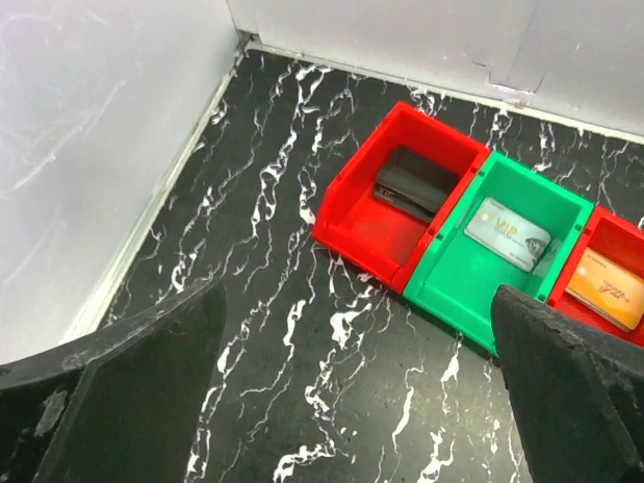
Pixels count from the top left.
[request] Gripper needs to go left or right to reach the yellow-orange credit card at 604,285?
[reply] right
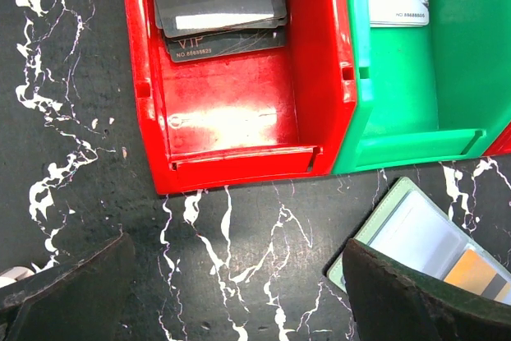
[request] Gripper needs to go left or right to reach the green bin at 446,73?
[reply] right
